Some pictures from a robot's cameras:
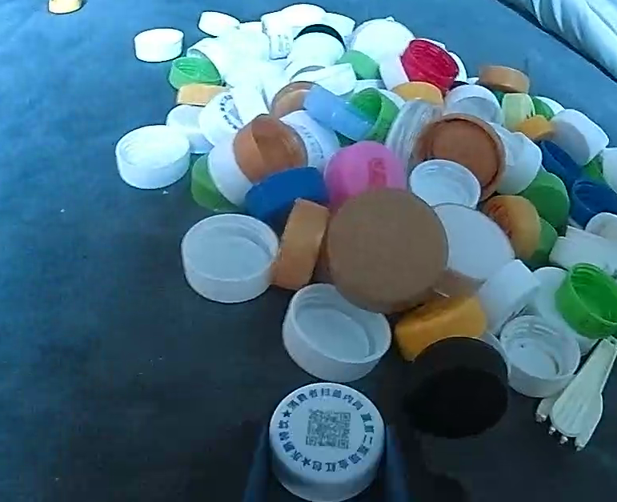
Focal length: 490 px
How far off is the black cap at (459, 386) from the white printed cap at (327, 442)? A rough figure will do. 4 cm
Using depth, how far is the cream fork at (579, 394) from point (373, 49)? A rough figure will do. 19 cm
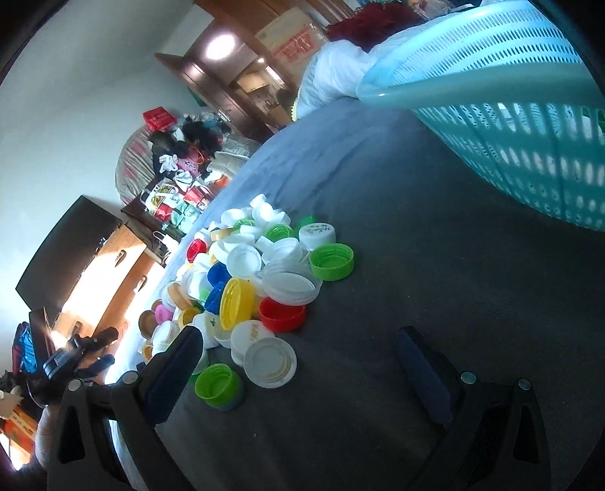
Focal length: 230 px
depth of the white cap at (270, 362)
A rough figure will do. 12 cm
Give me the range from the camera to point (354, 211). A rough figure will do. 20 cm
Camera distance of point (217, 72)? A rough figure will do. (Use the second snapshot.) 210 cm
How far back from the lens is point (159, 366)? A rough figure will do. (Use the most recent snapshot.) 7 cm
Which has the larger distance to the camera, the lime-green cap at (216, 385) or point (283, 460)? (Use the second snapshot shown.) The lime-green cap at (216, 385)
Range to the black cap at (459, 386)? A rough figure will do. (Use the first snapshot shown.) 13 cm
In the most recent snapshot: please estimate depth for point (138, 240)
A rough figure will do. 102 cm
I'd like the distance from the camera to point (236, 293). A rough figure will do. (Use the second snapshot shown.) 16 cm
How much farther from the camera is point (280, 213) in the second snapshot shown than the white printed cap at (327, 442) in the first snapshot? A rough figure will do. 15 cm
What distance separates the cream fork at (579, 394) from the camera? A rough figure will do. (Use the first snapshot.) 14 cm
